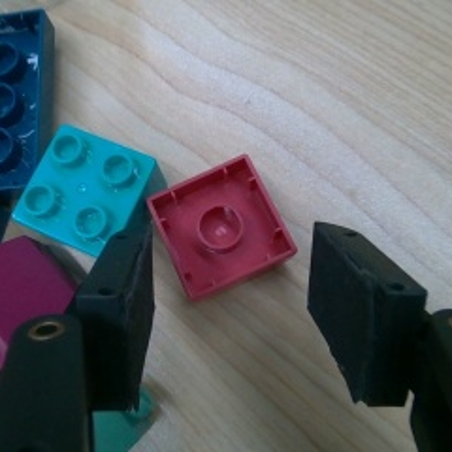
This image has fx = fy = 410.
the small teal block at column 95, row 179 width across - 31 mm.
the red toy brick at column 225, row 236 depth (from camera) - 115 mm.
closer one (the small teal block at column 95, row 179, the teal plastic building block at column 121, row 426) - The teal plastic building block.
